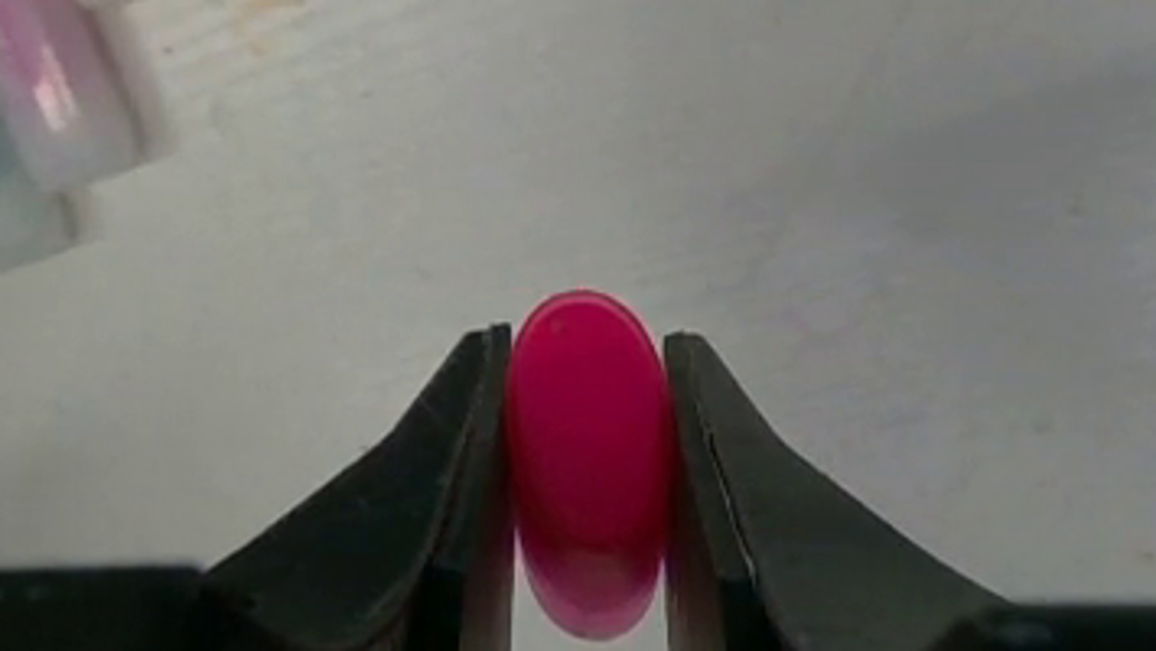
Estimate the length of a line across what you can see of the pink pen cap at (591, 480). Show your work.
Physical size ≈ 3.4 cm
Edge pixels: (591, 291), (591, 639)
Apparent size = 639 - 291 = 348 px
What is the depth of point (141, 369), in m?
0.267
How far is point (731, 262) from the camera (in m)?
0.222
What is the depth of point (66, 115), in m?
0.242
